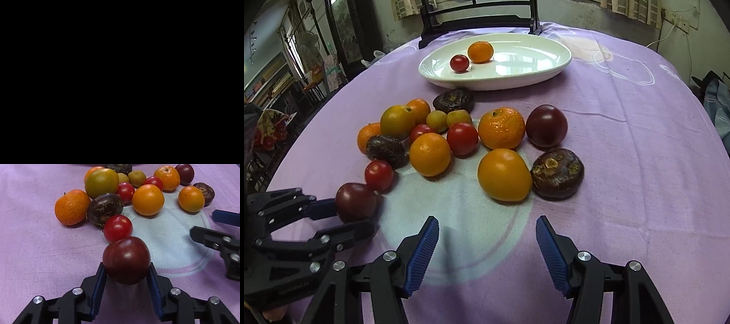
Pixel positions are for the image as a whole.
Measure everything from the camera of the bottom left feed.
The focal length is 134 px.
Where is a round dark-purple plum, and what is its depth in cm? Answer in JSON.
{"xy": [126, 259], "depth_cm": 9.6}
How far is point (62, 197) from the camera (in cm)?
13.1
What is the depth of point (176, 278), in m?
0.129
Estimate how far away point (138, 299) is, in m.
0.117
